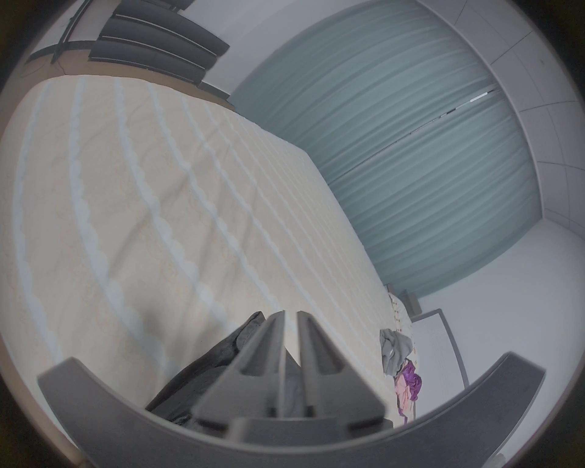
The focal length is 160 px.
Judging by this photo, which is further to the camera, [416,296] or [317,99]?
[416,296]

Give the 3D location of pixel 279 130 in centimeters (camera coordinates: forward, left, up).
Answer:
(146.1, 12.4, 107.4)

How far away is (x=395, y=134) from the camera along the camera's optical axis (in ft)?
3.637

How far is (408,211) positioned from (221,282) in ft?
5.450

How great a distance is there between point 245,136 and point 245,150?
0.300ft

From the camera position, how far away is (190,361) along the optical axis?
0.348 ft

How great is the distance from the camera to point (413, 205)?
125.8 centimetres

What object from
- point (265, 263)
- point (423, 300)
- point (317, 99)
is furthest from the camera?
point (423, 300)

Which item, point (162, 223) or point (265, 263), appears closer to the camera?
point (162, 223)

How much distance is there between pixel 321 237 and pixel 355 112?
1376mm

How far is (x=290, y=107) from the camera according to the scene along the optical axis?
1.337 metres

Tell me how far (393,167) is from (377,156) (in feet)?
0.591

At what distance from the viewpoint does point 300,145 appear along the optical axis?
4.749 feet

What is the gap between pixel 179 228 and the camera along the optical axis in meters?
0.161

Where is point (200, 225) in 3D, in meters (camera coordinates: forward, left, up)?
(0.187, 0.117, 0.011)

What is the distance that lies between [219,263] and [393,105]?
176.2 centimetres

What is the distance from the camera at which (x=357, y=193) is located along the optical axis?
142.5 centimetres

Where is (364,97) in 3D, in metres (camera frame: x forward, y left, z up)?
(1.076, -0.661, 1.244)

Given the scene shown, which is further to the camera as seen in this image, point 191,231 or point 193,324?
point 191,231

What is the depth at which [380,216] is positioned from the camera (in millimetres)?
1415

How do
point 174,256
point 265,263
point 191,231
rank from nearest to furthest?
1. point 174,256
2. point 191,231
3. point 265,263

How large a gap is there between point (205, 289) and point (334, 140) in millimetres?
1578

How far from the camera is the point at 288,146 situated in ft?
2.707
